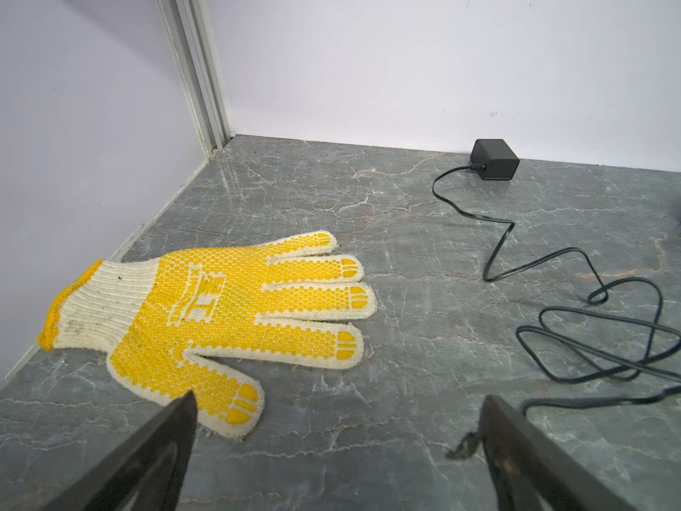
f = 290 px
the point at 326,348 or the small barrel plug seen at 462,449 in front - The small barrel plug seen at 462,449
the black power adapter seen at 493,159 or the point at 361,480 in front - The point at 361,480
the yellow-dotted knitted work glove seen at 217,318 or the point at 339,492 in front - The point at 339,492
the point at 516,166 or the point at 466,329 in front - The point at 466,329
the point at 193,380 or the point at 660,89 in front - The point at 193,380
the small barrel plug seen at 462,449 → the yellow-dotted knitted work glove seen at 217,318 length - 17.6 cm
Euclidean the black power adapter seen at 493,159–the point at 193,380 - 35.5 cm
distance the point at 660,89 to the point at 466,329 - 37.9 cm
